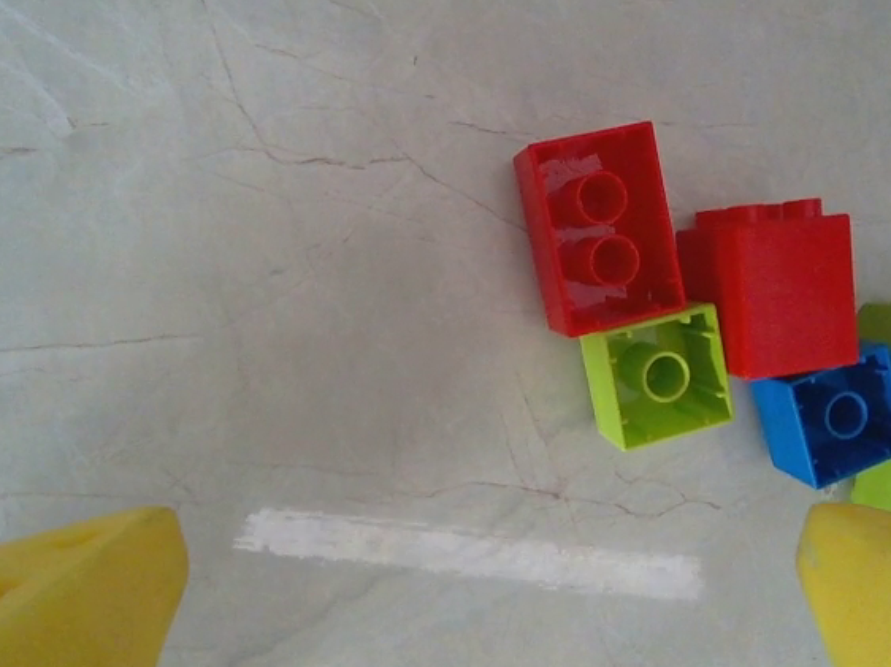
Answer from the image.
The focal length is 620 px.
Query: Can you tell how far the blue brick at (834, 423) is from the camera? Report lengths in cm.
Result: 17.1 cm
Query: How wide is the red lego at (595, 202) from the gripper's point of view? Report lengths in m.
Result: 0.035 m
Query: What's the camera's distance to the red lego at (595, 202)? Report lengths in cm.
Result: 15.7 cm
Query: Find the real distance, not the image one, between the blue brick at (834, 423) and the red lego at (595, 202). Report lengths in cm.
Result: 9.2 cm
